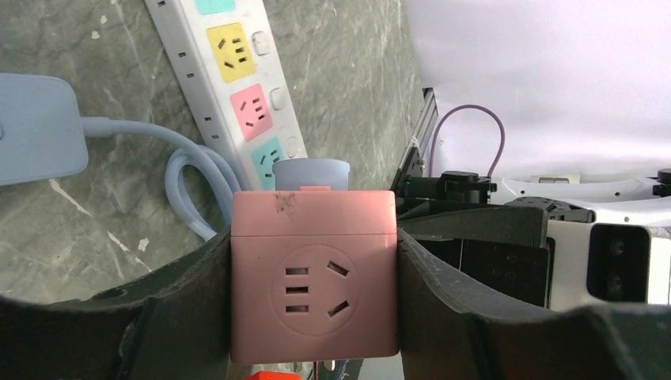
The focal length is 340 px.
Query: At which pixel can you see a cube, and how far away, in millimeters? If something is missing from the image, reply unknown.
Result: x=313, y=292, 115 mm
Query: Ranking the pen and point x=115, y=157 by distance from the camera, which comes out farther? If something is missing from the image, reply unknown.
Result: unknown
